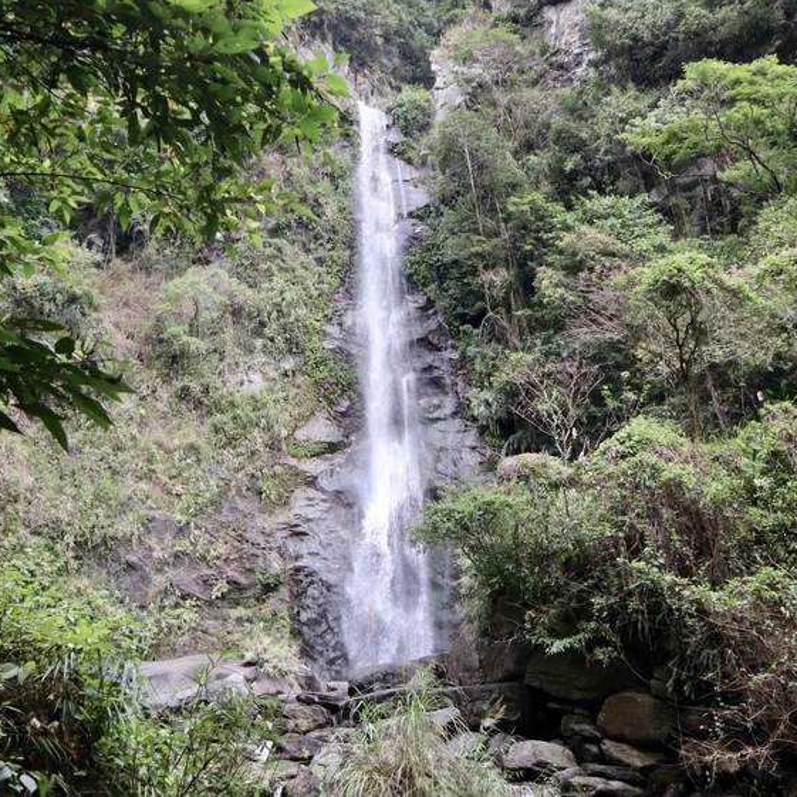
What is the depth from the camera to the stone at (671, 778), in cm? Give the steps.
Opposite edges: (647, 780), (689, 780)
True span across the view ≈ 32.7 cm
Apparent span = 689 − 647 = 42 px
Focal length ≈ 750 px
Distance = focal length × true span / apparent span = 750 × 32.7 / 42 = 583.9 cm
